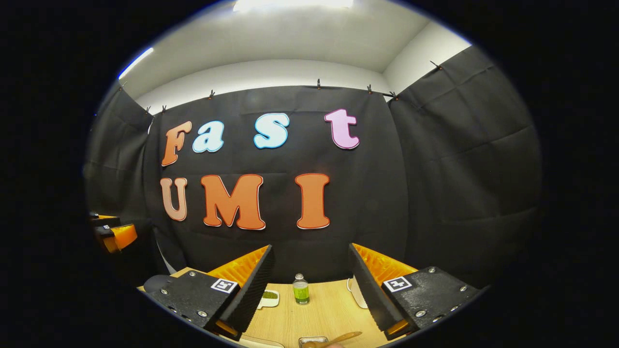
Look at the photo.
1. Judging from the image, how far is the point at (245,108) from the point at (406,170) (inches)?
44 inches
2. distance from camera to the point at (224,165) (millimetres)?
753 millimetres
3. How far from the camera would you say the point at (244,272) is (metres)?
0.09 metres
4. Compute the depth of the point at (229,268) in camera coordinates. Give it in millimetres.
87 millimetres
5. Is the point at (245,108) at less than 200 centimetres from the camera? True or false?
true
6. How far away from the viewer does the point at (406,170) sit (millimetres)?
843 millimetres
